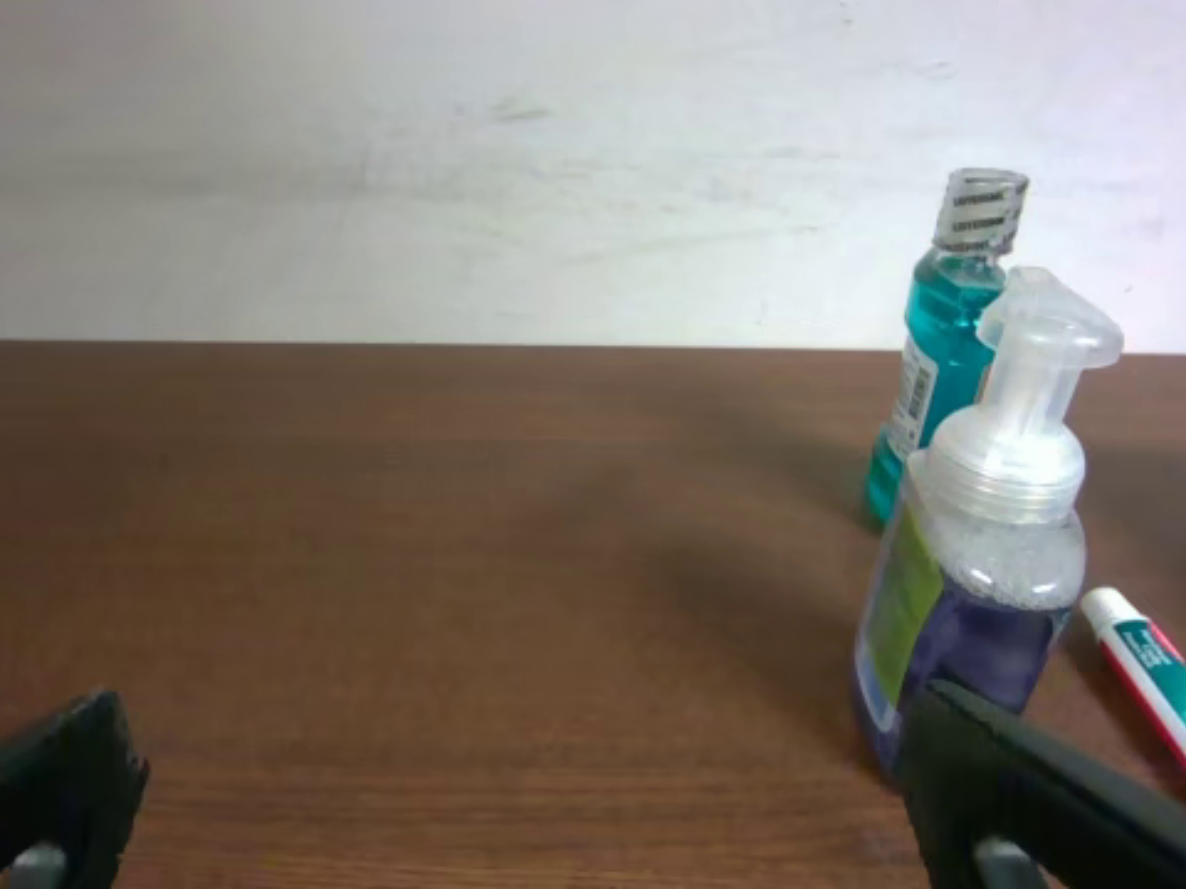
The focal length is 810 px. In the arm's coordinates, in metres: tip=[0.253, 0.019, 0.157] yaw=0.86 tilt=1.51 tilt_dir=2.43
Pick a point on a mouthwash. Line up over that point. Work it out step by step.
Mouthwash: pixel (940, 346)
Where the gripper would land: below the image
Gap right in the image ≈ 0.186 m
Gap up in the image ≈ 0.270 m
Image right, in the arm's axes = (cos(yaw), sin(yaw)) = (cos(0.86), sin(0.86)) = (0.652, 0.758)
Image up, in the arm's axes = (-sin(yaw), cos(yaw)) = (-0.758, 0.652)
Move = gap right × image right + gap up × image up = 0.186 × (0.652, 0.758) + 0.270 × (-0.758, 0.652) = (-0.083, 0.317) m
Goal = tip + move = (0.253, 0.019) + (-0.083, 0.317) = (0.170, 0.336) m
Length of the move = √((-0.083)² + 0.317²) = 0.328 m
Lined up before the move (within 0.02 m)? 0.328 ≥ 0.02, so no
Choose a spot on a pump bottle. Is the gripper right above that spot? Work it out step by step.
Pump bottle: pixel (979, 544)
Where the gripper would land: below the image
Gap right in the image ≈ 0.134 m
Gap up in the image ≈ 0.125 m
Image right, in the arm's axes = (cos(yaw), sin(yaw)) = (cos(0.86), sin(0.86)) = (0.652, 0.758)
Image up, in the arm's axes = (-sin(yaw), cos(yaw)) = (-0.758, 0.652)
Move = gap right × image right + gap up × image up = 0.134 × (0.652, 0.758) + 0.125 × (-0.758, 0.652) = (-0.007, 0.183) m
Goal = tip + move = (0.253, 0.019) + (-0.007, 0.183) = (0.246, 0.202) m
Length of the move = √((-0.007)² + 0.183²) = 0.183 m
Lined up (within 0.02 m)? 0.183 ≥ 0.02, so no
